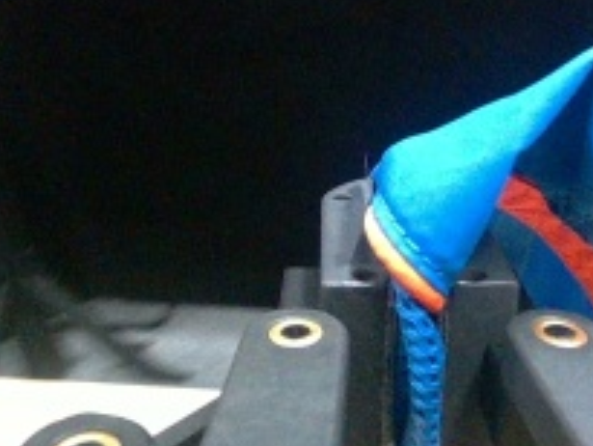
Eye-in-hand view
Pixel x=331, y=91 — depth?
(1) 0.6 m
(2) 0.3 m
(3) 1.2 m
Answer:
3
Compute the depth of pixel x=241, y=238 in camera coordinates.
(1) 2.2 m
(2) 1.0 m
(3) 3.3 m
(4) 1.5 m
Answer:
4
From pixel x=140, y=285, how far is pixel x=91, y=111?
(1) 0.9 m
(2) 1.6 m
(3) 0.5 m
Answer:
3
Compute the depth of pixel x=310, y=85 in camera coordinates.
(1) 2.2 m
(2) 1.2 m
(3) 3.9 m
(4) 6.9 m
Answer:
2
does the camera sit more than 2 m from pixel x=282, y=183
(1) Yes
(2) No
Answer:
2
